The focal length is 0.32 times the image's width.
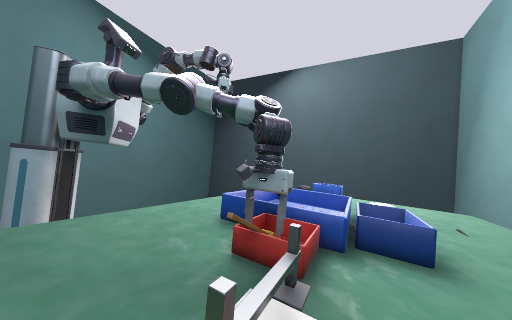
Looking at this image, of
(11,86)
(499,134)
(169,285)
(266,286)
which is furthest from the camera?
(11,86)

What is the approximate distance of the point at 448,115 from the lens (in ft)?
6.846

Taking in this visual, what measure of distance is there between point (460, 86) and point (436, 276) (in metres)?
2.786

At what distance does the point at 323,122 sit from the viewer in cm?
275.3

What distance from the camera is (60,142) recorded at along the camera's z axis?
0.676 meters

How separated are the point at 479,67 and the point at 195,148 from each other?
3.745 metres

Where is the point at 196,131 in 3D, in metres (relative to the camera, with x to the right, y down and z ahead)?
(-1.116, -0.534, 3.394)

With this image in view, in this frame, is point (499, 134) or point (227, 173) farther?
point (227, 173)

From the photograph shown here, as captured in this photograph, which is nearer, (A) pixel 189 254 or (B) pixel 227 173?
(A) pixel 189 254

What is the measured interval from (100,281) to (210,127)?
3.602m

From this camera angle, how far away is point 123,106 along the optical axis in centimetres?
71.6

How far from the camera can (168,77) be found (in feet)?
1.451

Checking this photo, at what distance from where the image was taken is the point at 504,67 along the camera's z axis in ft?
4.706

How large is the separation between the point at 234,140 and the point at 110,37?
111.10 inches

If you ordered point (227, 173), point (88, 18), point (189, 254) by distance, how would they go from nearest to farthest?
1. point (189, 254)
2. point (88, 18)
3. point (227, 173)

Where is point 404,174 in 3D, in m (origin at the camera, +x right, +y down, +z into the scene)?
(1.838, 0.179, 2.240)

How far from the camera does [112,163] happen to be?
226.1cm

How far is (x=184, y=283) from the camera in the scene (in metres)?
0.287

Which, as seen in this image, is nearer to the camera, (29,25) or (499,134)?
(499,134)

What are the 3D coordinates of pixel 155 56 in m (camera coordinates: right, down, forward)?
(-1.467, -1.511, 2.642)

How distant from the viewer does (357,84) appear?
8.422 ft

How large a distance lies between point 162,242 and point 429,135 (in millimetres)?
2906

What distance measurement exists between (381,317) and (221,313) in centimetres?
28.9
